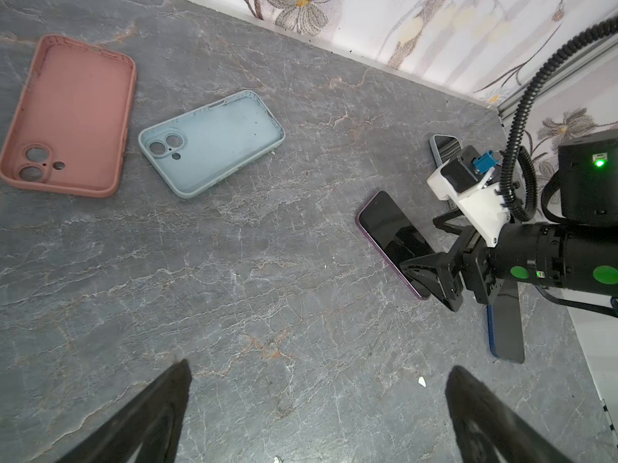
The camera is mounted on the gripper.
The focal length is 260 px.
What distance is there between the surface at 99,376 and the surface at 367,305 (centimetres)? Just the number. 26.0
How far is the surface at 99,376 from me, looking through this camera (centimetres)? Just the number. 20.5
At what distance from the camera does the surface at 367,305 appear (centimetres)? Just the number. 31.8
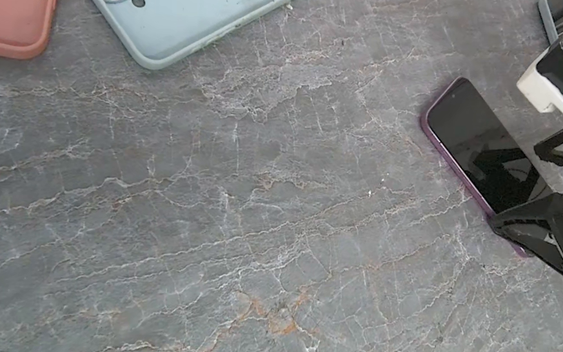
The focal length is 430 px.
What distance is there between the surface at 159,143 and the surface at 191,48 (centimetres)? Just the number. 6.2
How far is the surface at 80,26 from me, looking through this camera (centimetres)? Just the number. 27.6
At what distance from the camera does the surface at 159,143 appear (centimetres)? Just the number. 27.3
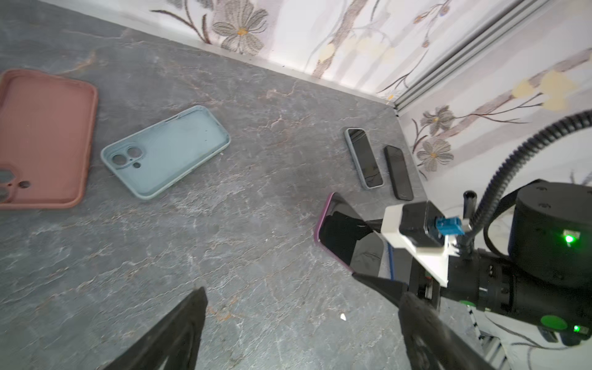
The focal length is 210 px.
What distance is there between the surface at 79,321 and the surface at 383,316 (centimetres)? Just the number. 43.4
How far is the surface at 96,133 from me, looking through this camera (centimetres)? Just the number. 25.5
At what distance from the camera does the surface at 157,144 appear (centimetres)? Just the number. 28.6
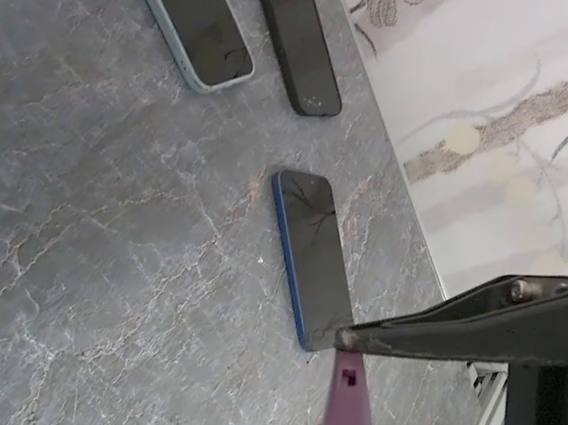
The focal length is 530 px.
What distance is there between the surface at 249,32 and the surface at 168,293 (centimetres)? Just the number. 24.6
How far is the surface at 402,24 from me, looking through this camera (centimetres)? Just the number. 69.4
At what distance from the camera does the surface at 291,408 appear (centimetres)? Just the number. 40.3
